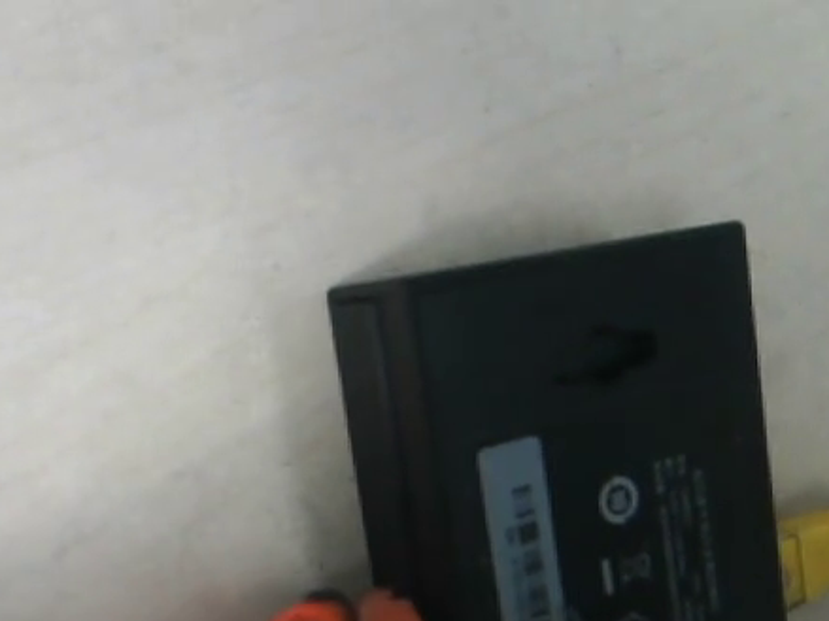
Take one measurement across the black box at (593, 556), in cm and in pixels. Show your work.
Real size ≈ 5.2 cm
Endpoints: (394, 588), (774, 527)
Size in the image = √((774 − 394)² + (588 − 527)²) = 385 px
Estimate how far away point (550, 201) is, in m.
0.139
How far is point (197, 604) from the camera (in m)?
0.120
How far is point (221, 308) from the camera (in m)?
0.119
